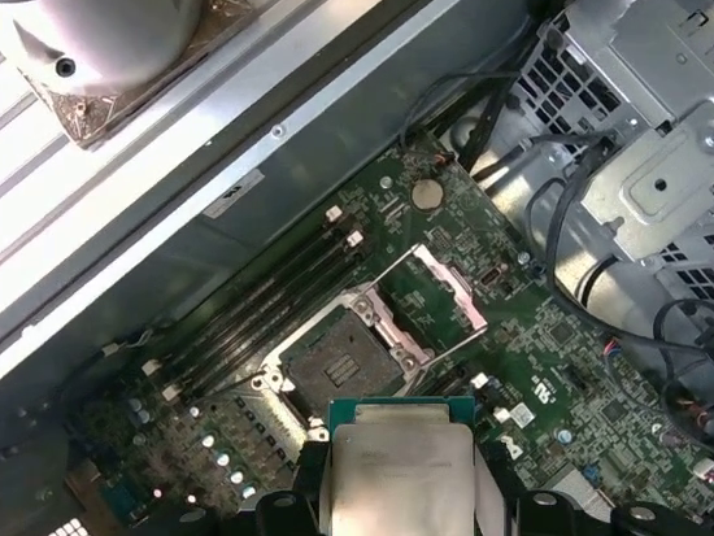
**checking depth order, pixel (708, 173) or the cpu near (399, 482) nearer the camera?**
the cpu near (399, 482)

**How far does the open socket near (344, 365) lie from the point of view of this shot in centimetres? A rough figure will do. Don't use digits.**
thirty-three centimetres

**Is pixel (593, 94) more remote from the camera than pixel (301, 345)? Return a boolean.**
false

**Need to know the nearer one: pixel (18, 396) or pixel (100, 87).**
pixel (18, 396)

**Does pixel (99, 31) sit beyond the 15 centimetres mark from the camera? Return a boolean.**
true

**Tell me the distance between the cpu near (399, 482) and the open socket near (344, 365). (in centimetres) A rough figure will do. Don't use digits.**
seventeen centimetres

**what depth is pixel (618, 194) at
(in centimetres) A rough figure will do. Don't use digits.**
twenty-five centimetres

